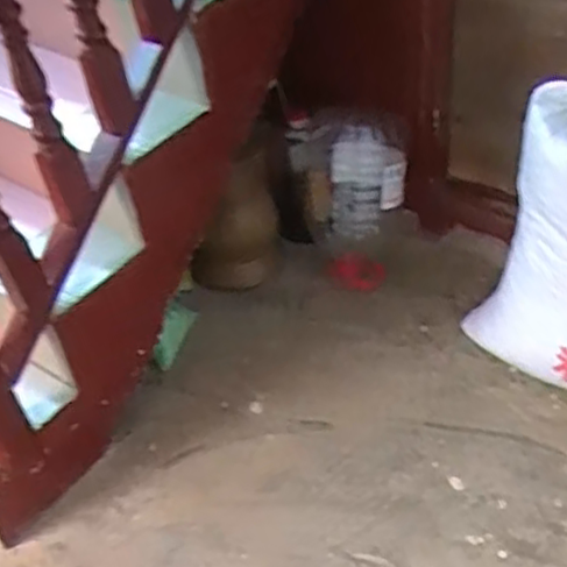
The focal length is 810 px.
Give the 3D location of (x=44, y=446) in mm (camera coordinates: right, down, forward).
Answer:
(-409, 281, 1434)

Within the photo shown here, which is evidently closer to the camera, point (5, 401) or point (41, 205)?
point (5, 401)

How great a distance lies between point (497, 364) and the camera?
167.2 cm

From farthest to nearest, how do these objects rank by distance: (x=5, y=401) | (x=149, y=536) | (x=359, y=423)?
(x=359, y=423)
(x=149, y=536)
(x=5, y=401)

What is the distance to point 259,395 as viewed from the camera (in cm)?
168.3

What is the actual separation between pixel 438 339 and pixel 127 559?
77.8cm

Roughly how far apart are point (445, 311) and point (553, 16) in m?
0.650

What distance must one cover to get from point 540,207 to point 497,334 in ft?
1.063

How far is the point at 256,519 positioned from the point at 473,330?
1.978 feet

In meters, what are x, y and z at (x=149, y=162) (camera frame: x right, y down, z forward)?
(-0.223, -0.203, 1.390)

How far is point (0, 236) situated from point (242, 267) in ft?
2.517

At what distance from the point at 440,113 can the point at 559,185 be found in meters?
0.476

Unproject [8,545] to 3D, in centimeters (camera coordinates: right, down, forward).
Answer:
(-48.2, 46.2, 146.9)

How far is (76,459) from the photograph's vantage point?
60.95 inches

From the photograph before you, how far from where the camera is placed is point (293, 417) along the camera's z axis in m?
1.642

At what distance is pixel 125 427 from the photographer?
1614mm

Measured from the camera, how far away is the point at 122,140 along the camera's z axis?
4.599 ft

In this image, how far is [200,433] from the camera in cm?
161.5

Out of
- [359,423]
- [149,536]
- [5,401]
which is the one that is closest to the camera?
[5,401]

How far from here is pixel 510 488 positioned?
1458 millimetres

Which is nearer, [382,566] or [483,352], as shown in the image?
[382,566]

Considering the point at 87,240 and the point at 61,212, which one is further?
the point at 61,212

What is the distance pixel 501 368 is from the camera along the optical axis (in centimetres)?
165.7
